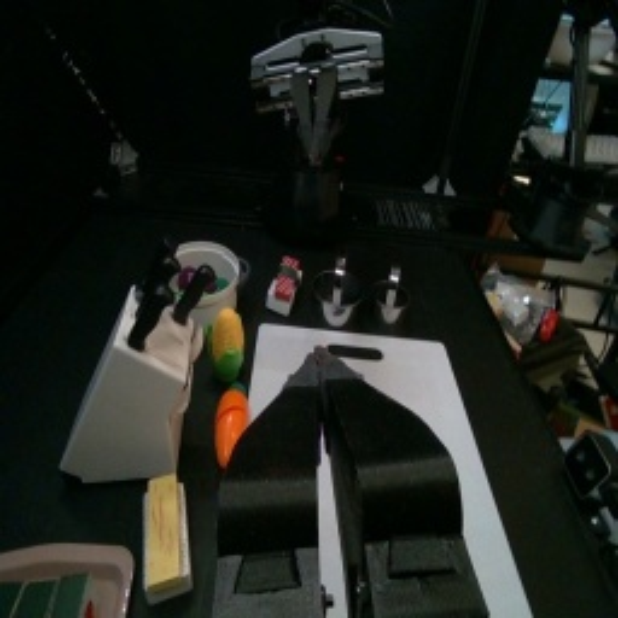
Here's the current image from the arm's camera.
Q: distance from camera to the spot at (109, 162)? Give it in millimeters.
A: ~781 mm
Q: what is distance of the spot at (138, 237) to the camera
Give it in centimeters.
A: ~64.4 cm
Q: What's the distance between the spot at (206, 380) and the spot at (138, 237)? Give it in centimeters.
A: ~29.9 cm
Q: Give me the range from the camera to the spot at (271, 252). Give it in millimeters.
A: ~650 mm
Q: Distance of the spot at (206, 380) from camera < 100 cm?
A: yes
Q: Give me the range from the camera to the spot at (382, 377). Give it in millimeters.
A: ~480 mm
